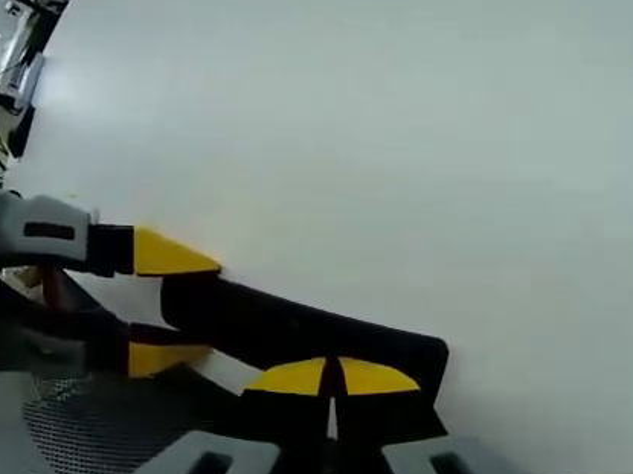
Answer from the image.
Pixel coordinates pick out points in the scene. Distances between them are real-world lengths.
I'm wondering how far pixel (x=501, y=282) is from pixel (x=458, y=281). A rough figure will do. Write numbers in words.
Nineteen millimetres.
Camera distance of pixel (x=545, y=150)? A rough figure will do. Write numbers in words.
One hundred eleven millimetres.
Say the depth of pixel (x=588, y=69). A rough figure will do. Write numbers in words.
Ninety-nine millimetres.
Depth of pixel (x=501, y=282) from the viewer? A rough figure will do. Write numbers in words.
One hundred nineteen millimetres.
